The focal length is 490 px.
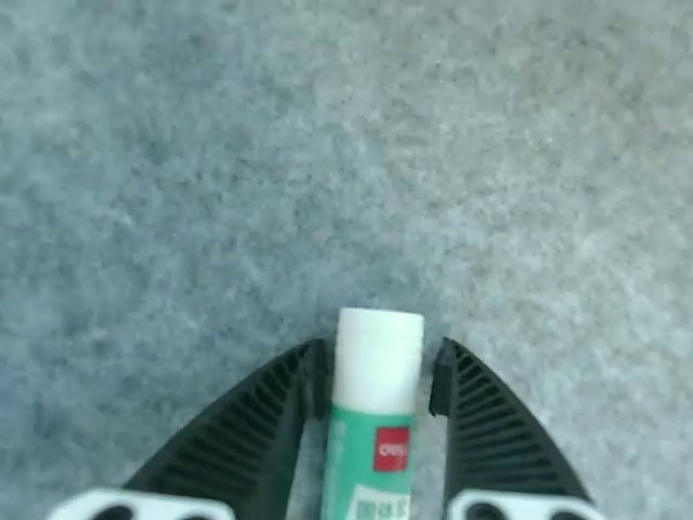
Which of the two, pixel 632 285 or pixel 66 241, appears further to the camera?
pixel 632 285

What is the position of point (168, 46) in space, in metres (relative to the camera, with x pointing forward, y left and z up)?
(0.139, 0.054, 0.061)

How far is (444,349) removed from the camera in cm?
12.6

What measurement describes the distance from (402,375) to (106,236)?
0.282 feet

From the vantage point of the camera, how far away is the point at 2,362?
0.403 feet

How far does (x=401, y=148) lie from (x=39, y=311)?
0.108 metres

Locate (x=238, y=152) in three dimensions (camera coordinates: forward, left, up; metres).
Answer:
(0.139, 0.034, 0.031)

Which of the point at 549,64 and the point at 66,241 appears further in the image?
the point at 549,64

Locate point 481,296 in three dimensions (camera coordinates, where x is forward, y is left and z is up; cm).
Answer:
(14.8, -3.7, -1.1)

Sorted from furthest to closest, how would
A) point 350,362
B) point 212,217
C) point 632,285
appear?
1. point 632,285
2. point 212,217
3. point 350,362

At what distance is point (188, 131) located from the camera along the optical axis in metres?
0.137

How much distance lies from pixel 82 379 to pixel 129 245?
0.036 metres

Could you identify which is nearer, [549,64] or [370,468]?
[370,468]

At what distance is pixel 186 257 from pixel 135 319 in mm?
21

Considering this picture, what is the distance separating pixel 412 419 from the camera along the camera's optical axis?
0.121 m

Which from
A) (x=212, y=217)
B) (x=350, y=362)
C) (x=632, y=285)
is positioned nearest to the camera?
(x=350, y=362)

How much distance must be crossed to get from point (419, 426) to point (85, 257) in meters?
0.103

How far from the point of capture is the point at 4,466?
0.398ft

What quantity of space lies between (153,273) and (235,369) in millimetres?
34

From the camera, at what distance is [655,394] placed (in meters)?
0.154

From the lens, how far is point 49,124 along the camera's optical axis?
131mm

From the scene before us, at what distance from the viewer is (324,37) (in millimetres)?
147

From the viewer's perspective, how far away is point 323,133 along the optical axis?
0.144 meters
